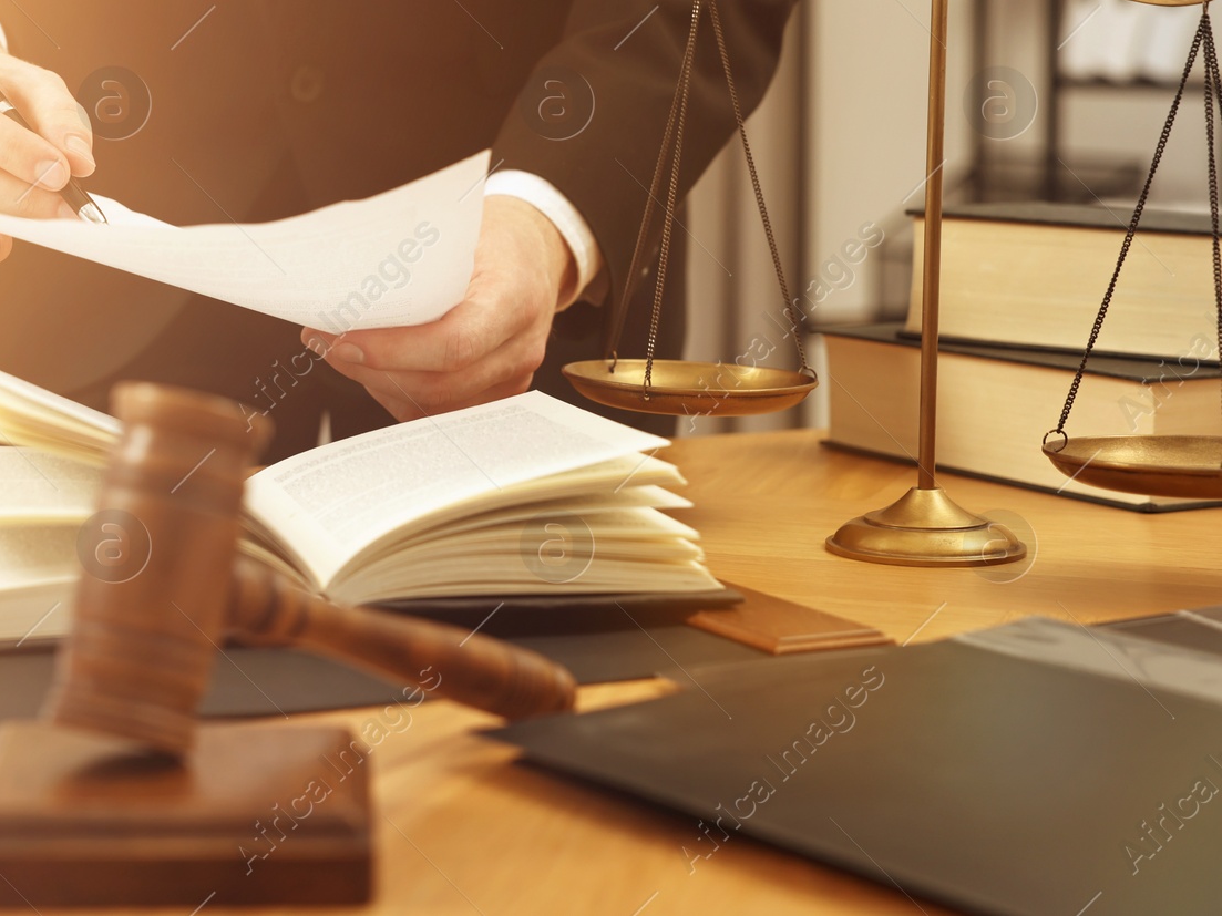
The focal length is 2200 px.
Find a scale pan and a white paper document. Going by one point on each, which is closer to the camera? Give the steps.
Scale pan: pixel (690, 387), depth ≈ 92.9 cm
White paper document: pixel (290, 251), depth ≈ 83.1 cm
Depths: 83.1 < 92.9
Closer to the camera: white paper document
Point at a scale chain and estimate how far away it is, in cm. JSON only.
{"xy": [760, 195], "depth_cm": 97.0}
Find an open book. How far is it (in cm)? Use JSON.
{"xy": [300, 513], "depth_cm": 78.5}
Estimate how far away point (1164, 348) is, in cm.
97.5
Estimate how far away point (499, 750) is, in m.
0.68
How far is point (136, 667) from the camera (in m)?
0.58
